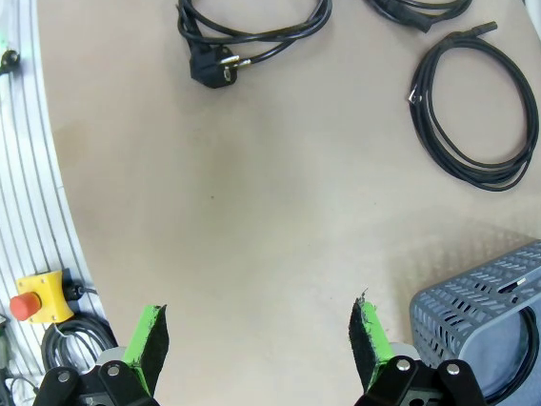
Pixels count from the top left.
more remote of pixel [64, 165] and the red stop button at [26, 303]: red stop button at [26, 303]
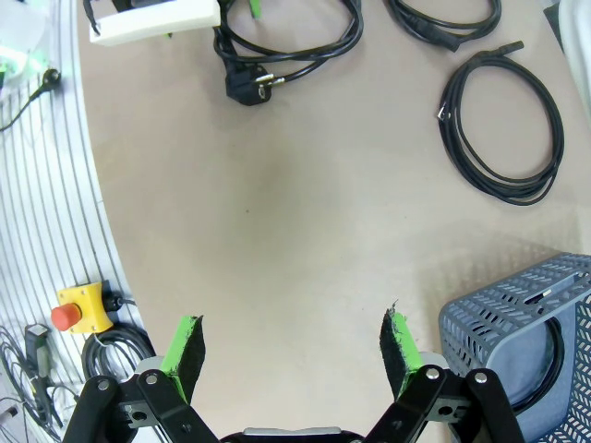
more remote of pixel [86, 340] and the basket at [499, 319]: pixel [86, 340]
